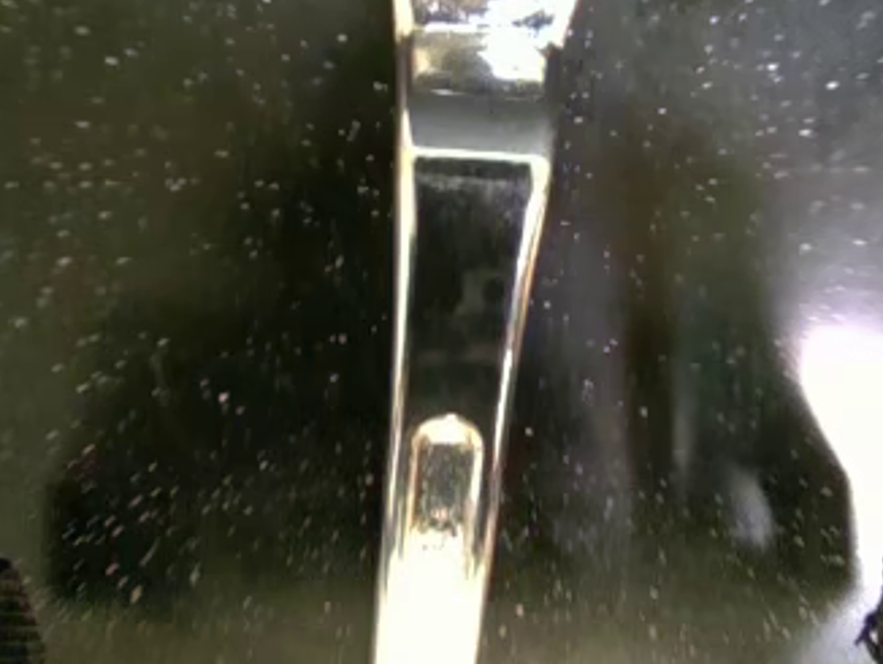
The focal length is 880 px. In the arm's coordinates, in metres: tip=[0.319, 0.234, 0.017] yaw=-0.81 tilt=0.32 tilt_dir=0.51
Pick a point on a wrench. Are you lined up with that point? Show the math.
Wrench: at (464, 288)
Going straight down, the gripper lands at: (434, 588)
Gap right in the image: about 0.003 m
Gap up in the image: about 0.035 m
Image right, in the arm's axes = (cos(yaw), sin(yaw)) = (cos(-0.81), sin(-0.81)) = (0.689, -0.724)
Image up, in the arm's axes = (-sin(yaw), cos(yaw)) = (0.724, 0.689)
Move = gap right * image right + gap up * image up = 0.003 * (0.689, -0.724) + 0.035 * (0.724, 0.689) = (0.027, 0.022) m
Target = tip + move = (0.319, 0.234) + (0.027, 0.022) = (0.346, 0.256) m
Distance to move = sqrt(0.027^2 + 0.022^2) = 0.035 m
Lined up (within 0.02 m)? 0.035 >= 0.02, so no
